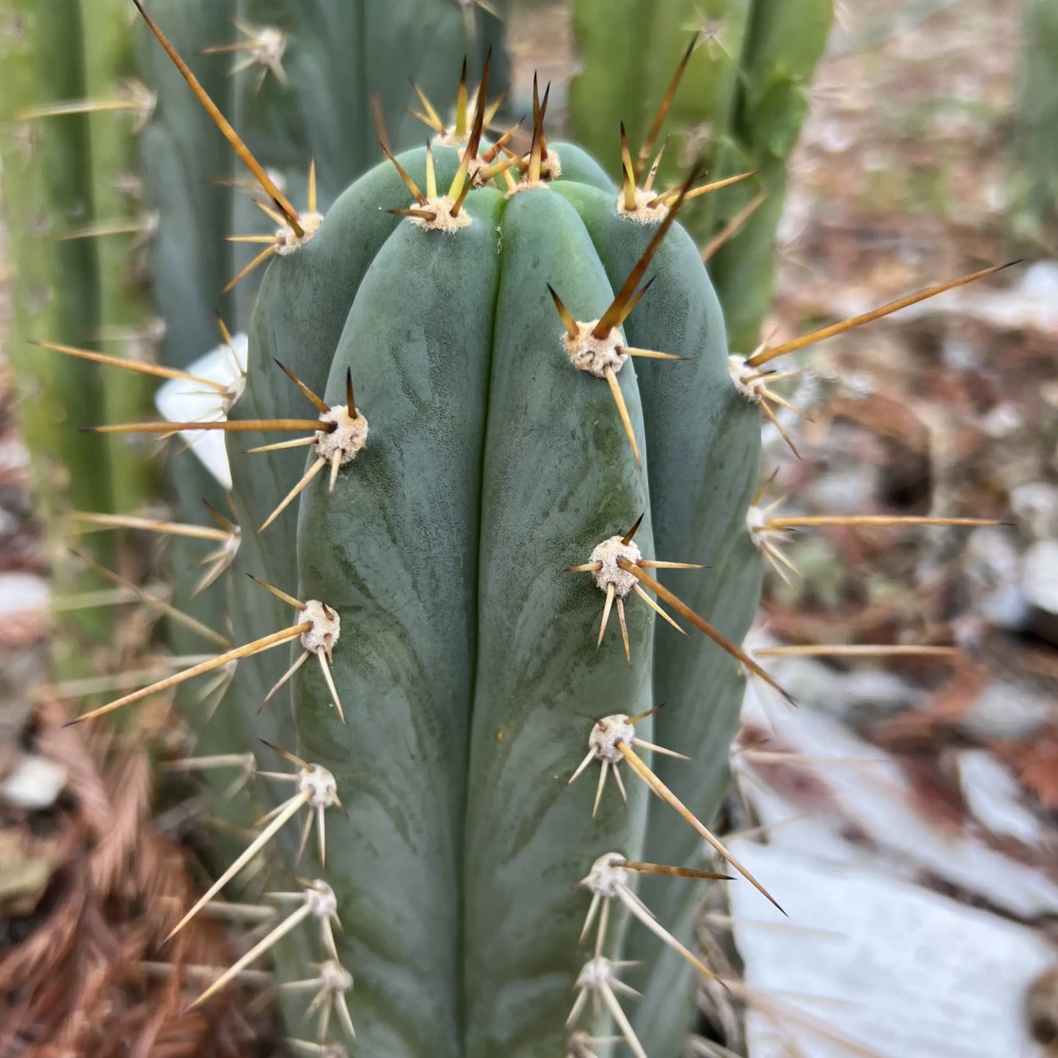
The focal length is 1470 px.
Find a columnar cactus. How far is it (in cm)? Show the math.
Pixel: (480, 572)
Opposite edges: (480, 91), (480, 1053)
Span in pixels = 1053 − 91 = 962 px
Physical span ≈ 14.0 cm
Depth = focal length × physical span ÷ span in pixels = 1470 × 14.0 ÷ 962 = 21.4 cm
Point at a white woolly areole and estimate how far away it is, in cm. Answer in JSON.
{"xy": [441, 215], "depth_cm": 20.0}
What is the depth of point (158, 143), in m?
0.31
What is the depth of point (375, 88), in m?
0.30
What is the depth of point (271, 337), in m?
0.22
